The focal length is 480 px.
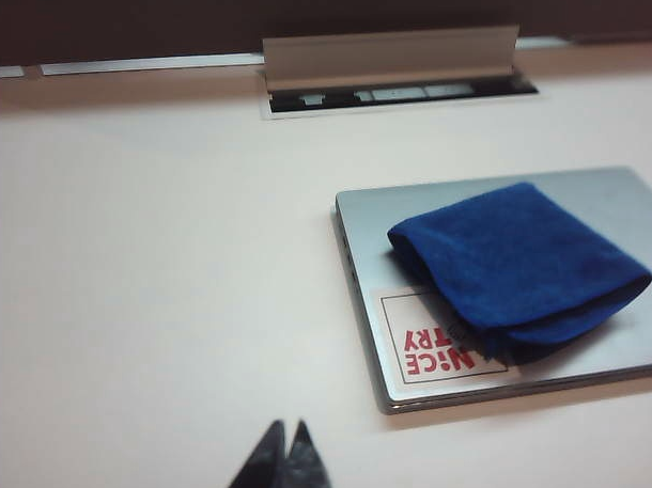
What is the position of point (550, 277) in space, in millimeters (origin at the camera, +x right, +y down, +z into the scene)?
(172, 25, 369)

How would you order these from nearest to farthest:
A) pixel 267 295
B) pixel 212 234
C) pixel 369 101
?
pixel 267 295
pixel 212 234
pixel 369 101

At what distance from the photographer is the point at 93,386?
0.351 metres

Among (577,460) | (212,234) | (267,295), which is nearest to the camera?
(577,460)

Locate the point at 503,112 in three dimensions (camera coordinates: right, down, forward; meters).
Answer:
(0.233, -0.172, 0.632)

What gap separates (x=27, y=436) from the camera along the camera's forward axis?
1.062ft

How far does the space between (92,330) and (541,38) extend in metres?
0.761

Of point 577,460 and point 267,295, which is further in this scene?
point 267,295

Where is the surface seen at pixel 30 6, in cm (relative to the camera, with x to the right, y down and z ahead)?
(-38.1, -30.6, 63.4)

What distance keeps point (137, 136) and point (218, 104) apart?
0.115 metres

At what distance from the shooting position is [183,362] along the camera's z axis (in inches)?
14.35

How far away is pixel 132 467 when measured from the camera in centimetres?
31.1

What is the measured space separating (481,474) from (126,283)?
12.29 inches

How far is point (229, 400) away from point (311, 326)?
85mm

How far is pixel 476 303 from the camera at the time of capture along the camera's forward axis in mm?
351

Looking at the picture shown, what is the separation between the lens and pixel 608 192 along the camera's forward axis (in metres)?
0.484

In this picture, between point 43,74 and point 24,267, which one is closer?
point 24,267

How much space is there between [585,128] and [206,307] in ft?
1.673

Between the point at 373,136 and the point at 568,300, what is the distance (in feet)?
1.052

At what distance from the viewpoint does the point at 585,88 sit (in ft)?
2.237

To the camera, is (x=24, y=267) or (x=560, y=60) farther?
(x=560, y=60)

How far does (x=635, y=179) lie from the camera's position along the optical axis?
0.500 m

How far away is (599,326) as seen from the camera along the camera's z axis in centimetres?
37.0
